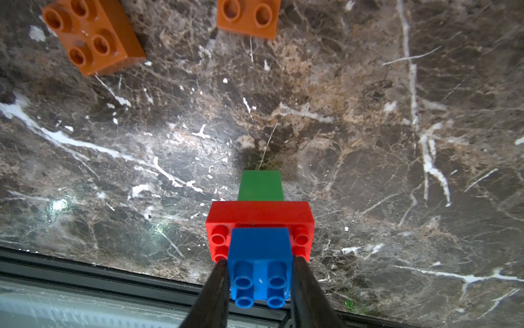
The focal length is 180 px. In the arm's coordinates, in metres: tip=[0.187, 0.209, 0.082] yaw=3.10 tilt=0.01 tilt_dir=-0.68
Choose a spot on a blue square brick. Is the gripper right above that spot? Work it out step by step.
Blue square brick: at (259, 255)
Spot straight below the gripper: (262, 267)
Error right in the picture: about -0.002 m
Error up in the picture: about 0.012 m
Picture right, in the arm's axes = (cos(yaw), sin(yaw)) = (cos(3.10), sin(3.10)) = (-0.999, 0.042)
Picture up, in the arm's axes = (-sin(yaw), cos(yaw)) = (-0.042, -0.999)
Move = error right * picture right + error up * picture up = -0.002 * (-0.999, 0.042) + 0.012 * (-0.042, -0.999) = (0.001, -0.012) m
Target = tip + move = (0.187, 0.209) + (0.001, -0.012) = (0.188, 0.197) m
Length of the move = sqrt(0.001^2 + (-0.012)^2) = 0.012 m
Lined up (within 0.02 m)? 0.012 < 0.02, so yes
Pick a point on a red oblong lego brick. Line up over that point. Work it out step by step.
Red oblong lego brick: at (230, 214)
Spot straight below the gripper: (262, 267)
Error right in the picture: about -0.021 m
Error up in the picture: about 0.013 m
Picture right, in the arm's axes = (cos(yaw), sin(yaw)) = (cos(3.10), sin(3.10)) = (-0.999, 0.042)
Picture up, in the arm's axes = (-sin(yaw), cos(yaw)) = (-0.042, -0.999)
Move = error right * picture right + error up * picture up = -0.021 * (-0.999, 0.042) + 0.013 * (-0.042, -0.999) = (0.020, -0.014) m
Target = tip + move = (0.187, 0.209) + (0.020, -0.014) = (0.207, 0.195) m
Length of the move = sqrt(0.020^2 + (-0.014)^2) = 0.024 m
Lined up already (within 0.02 m)? 0.024 >= 0.02, so no
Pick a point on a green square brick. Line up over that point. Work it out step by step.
Green square brick: at (261, 183)
Spot straight below the gripper: (262, 267)
Error right in the picture: about -0.003 m
Error up in the picture: about 0.014 m
Picture right, in the arm's axes = (cos(yaw), sin(yaw)) = (cos(3.10), sin(3.10)) = (-0.999, 0.042)
Picture up, in the arm's axes = (-sin(yaw), cos(yaw)) = (-0.042, -0.999)
Move = error right * picture right + error up * picture up = -0.003 * (-0.999, 0.042) + 0.014 * (-0.042, -0.999) = (0.002, -0.014) m
Target = tip + move = (0.187, 0.209) + (0.002, -0.014) = (0.189, 0.195) m
Length of the move = sqrt(0.002^2 + (-0.014)^2) = 0.014 m
Lined up already (within 0.02 m)? 0.014 < 0.02, so yes
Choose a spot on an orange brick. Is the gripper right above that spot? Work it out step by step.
Orange brick: at (90, 24)
Spot straight below the gripper: (262, 267)
Error right in the picture: about -0.094 m
Error up in the picture: about 0.105 m
Picture right, in the arm's axes = (cos(yaw), sin(yaw)) = (cos(3.10), sin(3.10)) = (-0.999, 0.042)
Picture up, in the arm's axes = (-sin(yaw), cos(yaw)) = (-0.042, -0.999)
Move = error right * picture right + error up * picture up = -0.094 * (-0.999, 0.042) + 0.105 * (-0.042, -0.999) = (0.089, -0.109) m
Target = tip + move = (0.187, 0.209) + (0.089, -0.109) = (0.276, 0.100) m
Length of the move = sqrt(0.089^2 + (-0.109)^2) = 0.141 m
Lined up (within 0.02 m)? 0.141 >= 0.02, so no
